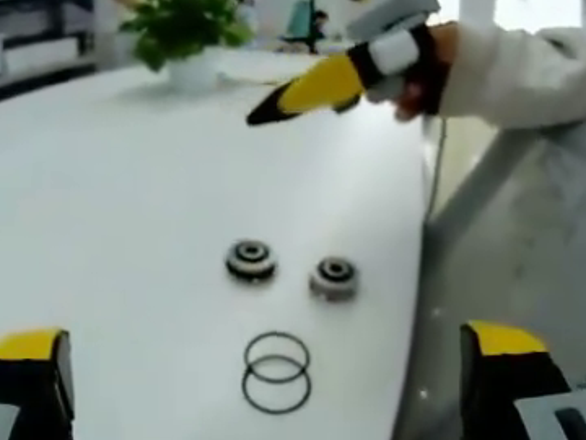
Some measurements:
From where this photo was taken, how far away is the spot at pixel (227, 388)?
The distance from the camera to the spot at pixel (227, 388) is 20.3cm.
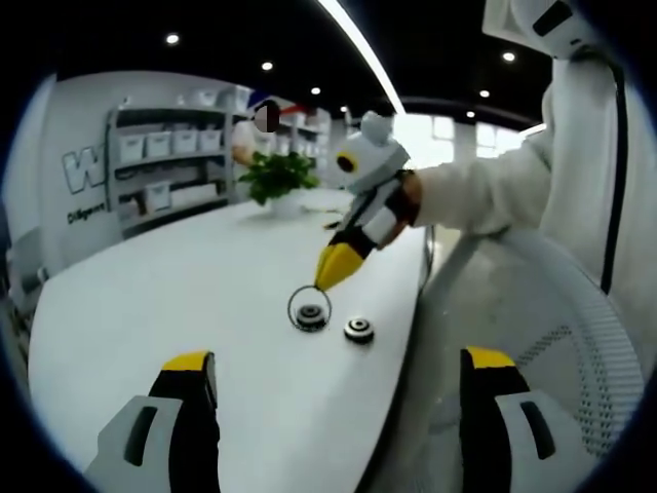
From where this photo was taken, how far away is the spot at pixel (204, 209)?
The distance from the camera to the spot at pixel (204, 209) is 261.1cm.
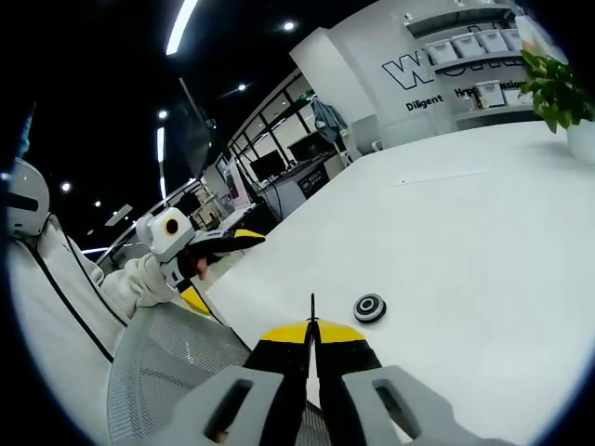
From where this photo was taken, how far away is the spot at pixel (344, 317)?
The distance from the camera to the spot at pixel (344, 317) is 26.1cm.
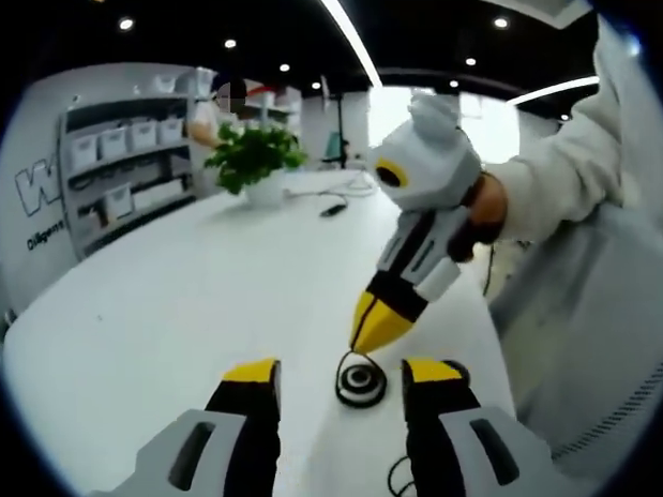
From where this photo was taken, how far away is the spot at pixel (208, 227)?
The distance from the camera to the spot at pixel (208, 227) is 62.7cm.
